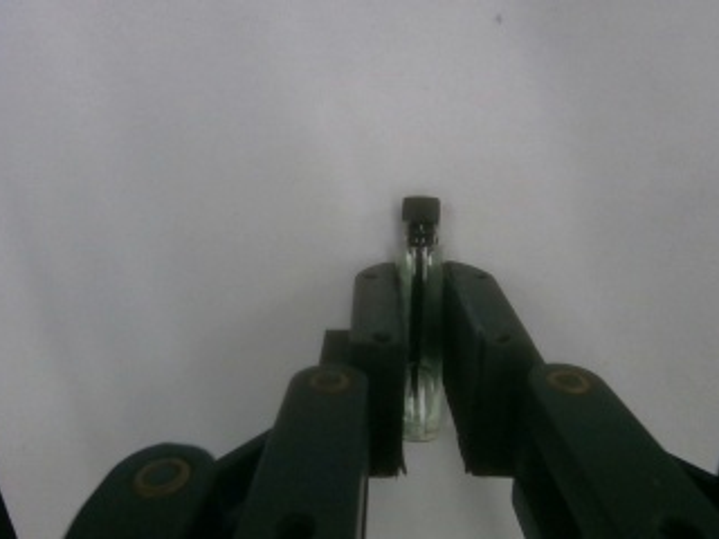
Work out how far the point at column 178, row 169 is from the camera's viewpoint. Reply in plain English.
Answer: Depth: 11cm.
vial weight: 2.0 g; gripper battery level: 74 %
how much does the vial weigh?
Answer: the vial weighs 2.0 g.
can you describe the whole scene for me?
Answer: two dark gripper fingers reach in from the bottom of the view and close around a small clear vial with a dark cap. the background is a plain pale greyish white surface with soft shading, and there's a tiny dark speck near the top.
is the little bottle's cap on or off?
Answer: the cap is on.
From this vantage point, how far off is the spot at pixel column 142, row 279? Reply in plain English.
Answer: That's 11cm.
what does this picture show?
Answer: a dark robot gripper is holding a small clear glass vial with a dark cap over a plain whitish surface.
